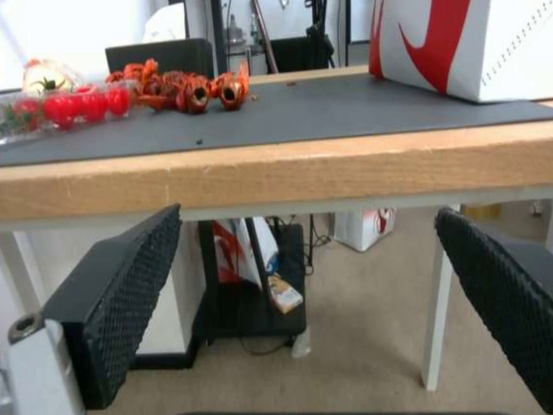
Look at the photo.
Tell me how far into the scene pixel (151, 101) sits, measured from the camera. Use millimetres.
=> 371 mm
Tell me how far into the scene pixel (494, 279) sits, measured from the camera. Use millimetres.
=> 86 mm
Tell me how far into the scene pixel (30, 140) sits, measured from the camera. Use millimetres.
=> 293 mm
